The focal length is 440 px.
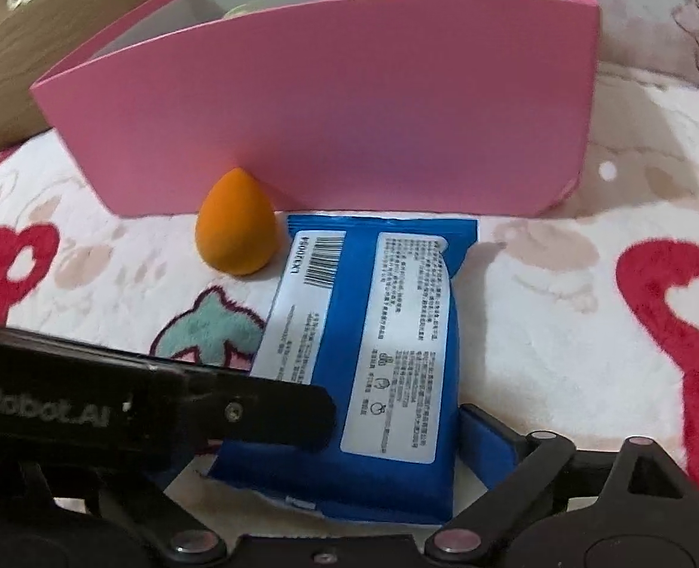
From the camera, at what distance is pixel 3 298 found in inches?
9.60

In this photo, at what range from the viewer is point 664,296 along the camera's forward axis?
0.159 meters

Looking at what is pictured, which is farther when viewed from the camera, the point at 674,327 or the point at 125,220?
the point at 125,220

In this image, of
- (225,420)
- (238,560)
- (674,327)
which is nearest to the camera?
(238,560)

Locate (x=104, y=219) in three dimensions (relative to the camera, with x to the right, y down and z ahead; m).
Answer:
(-0.169, -0.047, 0.277)

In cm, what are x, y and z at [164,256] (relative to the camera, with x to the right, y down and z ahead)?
(-10.4, -1.7, 23.8)

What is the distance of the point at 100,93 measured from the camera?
19.0 cm

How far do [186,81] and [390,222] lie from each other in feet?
0.374

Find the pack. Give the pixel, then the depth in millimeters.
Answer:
(377, 351), 142 millimeters

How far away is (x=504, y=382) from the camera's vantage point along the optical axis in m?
0.153

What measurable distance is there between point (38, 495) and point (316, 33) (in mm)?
173

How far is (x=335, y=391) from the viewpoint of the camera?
0.135 meters

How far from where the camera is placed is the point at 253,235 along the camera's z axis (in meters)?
0.199

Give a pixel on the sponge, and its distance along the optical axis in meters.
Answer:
[235, 235], 0.196 meters

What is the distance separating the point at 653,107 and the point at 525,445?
0.295 m

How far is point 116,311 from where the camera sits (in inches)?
8.49

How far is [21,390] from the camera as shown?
5.4 centimetres

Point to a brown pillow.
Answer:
[30, 17]

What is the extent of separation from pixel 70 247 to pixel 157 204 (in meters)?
0.078

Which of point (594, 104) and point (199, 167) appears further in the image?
point (594, 104)
